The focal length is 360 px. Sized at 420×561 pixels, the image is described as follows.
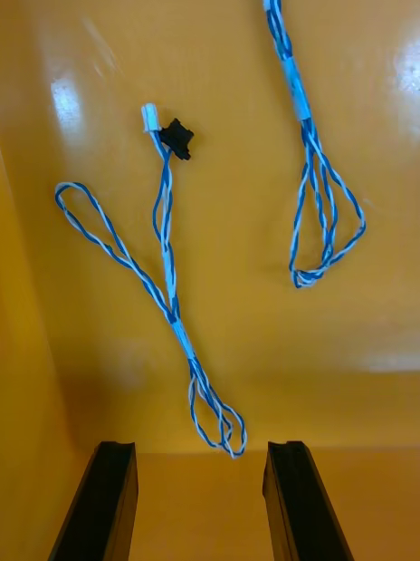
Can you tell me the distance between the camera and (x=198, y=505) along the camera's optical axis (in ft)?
0.520

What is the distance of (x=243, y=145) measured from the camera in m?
0.128

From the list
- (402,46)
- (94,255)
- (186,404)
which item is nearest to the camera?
(402,46)

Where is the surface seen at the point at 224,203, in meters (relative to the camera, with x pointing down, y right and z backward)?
(-0.029, 0.006, -0.136)

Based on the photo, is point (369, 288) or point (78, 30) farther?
point (369, 288)

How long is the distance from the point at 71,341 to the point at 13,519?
0.070 m

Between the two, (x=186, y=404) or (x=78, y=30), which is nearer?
(x=78, y=30)

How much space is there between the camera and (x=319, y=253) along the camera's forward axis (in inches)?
5.53

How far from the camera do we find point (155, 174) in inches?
5.22

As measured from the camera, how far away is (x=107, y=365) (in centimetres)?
16.3

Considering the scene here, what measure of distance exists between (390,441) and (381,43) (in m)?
0.170

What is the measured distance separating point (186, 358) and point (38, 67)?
12.6 centimetres

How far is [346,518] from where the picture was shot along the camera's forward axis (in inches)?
5.92

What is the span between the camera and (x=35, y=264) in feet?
0.481

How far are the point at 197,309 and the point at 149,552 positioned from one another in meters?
0.099

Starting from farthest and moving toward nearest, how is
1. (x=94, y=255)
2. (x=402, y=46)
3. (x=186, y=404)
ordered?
(x=186, y=404) > (x=94, y=255) > (x=402, y=46)

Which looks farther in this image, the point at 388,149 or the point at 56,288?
the point at 56,288

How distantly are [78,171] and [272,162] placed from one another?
0.072 m

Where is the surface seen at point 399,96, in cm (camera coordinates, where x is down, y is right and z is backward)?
(-6.2, 6.4, -12.1)

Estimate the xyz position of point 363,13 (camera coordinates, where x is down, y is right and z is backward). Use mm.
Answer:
(-85, 49, -113)

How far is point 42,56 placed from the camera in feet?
0.393

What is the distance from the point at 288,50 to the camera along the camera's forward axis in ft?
0.364

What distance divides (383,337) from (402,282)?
0.026 m
